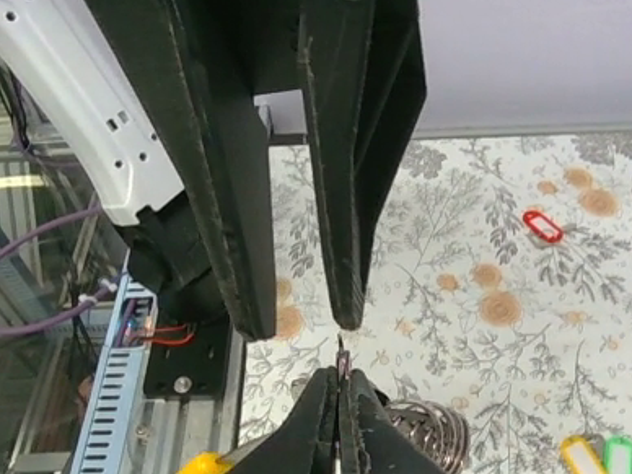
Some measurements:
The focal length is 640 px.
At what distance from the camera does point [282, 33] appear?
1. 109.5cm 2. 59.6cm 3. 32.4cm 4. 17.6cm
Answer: 4.
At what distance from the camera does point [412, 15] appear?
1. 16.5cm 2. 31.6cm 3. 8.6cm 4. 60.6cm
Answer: 1.
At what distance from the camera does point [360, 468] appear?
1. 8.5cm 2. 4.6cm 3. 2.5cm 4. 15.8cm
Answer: 1.
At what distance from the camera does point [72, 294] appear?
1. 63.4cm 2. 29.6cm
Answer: 1.
